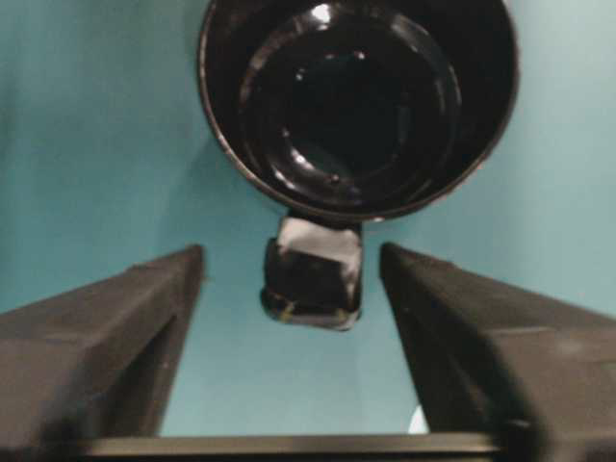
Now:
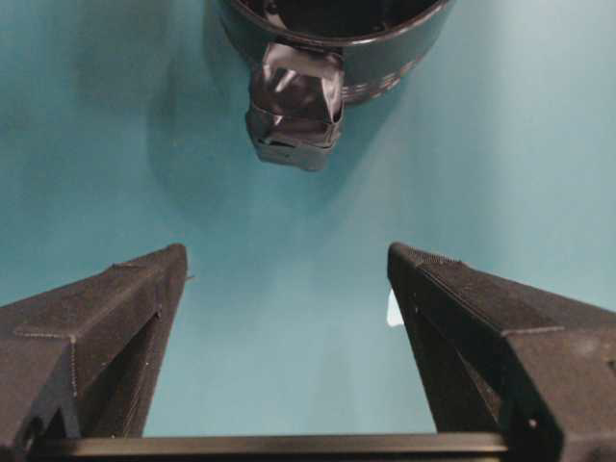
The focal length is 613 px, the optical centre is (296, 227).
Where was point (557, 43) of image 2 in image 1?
[584, 158]
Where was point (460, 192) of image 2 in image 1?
hidden
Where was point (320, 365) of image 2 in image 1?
out of view
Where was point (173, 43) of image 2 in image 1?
[181, 159]
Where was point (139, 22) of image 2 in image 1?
[145, 137]
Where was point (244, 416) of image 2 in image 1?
out of view
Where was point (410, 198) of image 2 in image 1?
hidden
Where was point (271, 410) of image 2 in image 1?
out of view
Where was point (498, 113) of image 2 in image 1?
[520, 233]
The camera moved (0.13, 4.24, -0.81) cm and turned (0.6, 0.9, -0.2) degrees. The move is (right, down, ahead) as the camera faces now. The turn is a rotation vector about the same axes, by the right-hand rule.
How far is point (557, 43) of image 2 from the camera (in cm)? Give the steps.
In image 1: (584, 158)
Lens distortion: small
Corrected for the turn = (584, 158) rotated by (-0.6, -0.9, 0.2) degrees = (572, 166)
Disparity in y = 166 - 43 = 123 px
Pixels from centre = 166 - 227 = -61 px
Depth = (focal length * move down - pixels from centre * move ahead) / disparity = (613 * 4.24 - (-61) * (-0.81)) / 123 = (2599.12 - 49.41) / 123 = 2549.71 / 123 = 20.7 cm
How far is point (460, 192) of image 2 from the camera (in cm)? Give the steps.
In image 1: hidden, so can't triangulate
Depth by eye ~ 20.3 cm
